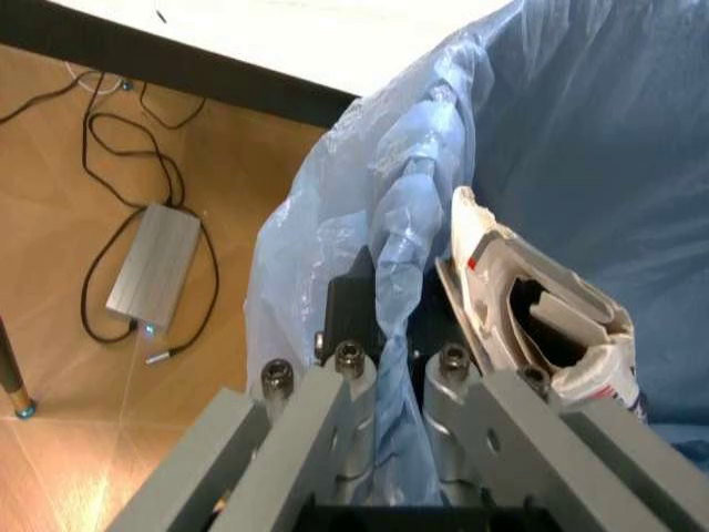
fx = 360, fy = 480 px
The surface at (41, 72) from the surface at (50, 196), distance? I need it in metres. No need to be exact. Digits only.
0.34
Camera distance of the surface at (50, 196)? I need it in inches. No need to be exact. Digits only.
35
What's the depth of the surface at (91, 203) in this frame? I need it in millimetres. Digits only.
919
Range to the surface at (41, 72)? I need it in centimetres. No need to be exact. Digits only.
101
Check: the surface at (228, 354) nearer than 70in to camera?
Yep
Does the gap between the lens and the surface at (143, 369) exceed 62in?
Nope
